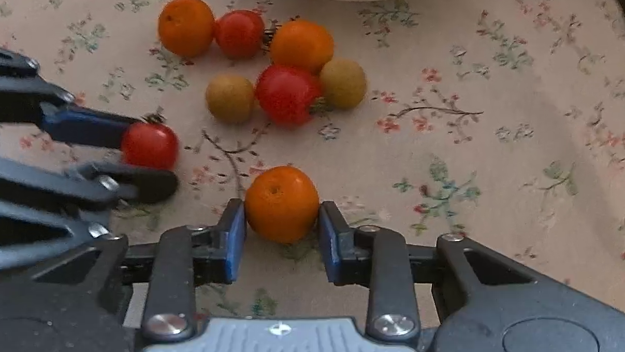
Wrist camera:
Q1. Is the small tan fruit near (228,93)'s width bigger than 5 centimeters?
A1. no

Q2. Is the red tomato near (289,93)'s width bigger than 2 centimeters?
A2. yes

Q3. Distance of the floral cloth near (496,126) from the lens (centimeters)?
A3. 18.7 centimeters

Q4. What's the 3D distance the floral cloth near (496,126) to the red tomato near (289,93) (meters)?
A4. 0.114 meters

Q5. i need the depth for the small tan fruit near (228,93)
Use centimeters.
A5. 19.2 centimeters

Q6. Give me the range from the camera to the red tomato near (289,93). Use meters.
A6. 0.185 meters

